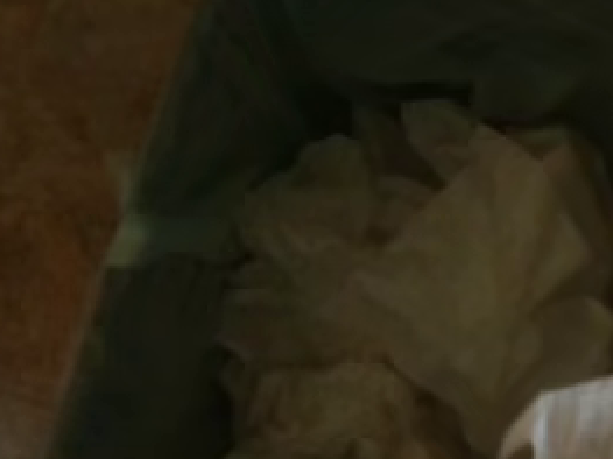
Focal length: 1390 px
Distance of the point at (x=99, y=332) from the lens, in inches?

24.2 in

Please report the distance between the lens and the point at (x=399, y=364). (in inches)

32.3 in

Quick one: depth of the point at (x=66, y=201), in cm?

99.9 cm

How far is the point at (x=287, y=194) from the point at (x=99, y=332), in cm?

18.5 cm

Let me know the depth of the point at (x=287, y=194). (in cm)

76.9 cm

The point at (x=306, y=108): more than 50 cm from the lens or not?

Yes

